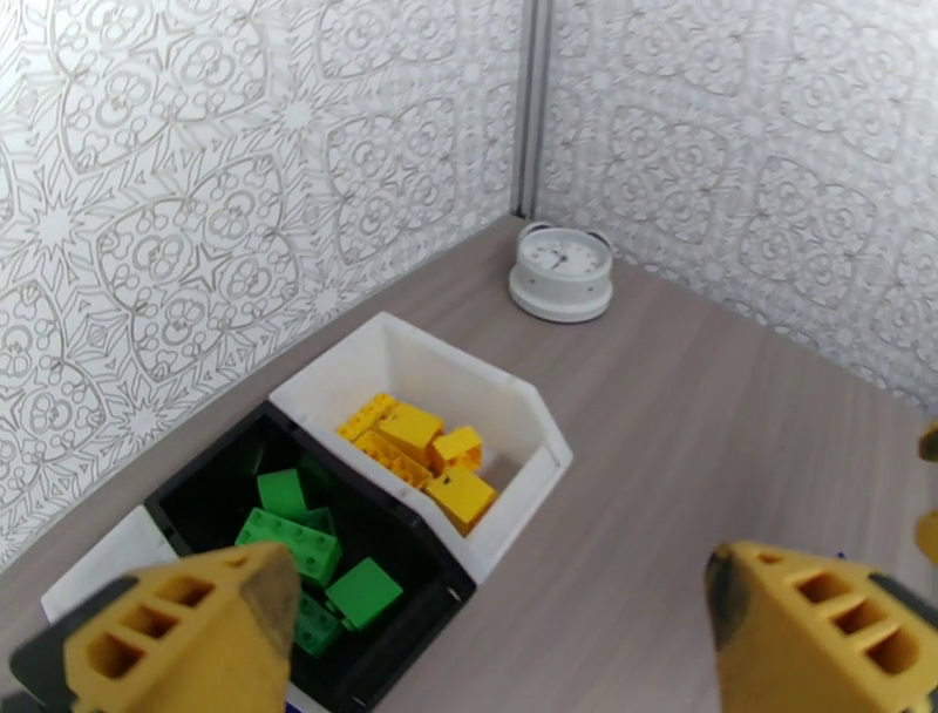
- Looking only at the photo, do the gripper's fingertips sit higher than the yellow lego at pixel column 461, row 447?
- No.
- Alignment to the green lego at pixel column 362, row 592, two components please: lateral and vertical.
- Left by 3.1 inches, then down by 6.5 inches.
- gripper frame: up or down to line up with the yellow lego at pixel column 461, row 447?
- Down.
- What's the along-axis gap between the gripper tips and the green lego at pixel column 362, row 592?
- 3.9 inches.
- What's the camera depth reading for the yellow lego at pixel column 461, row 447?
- 13.6 inches.
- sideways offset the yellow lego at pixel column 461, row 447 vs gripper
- Left by 0.9 inches.
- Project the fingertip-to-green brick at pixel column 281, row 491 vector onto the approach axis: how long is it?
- 6.5 inches.
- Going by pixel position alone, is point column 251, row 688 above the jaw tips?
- No.
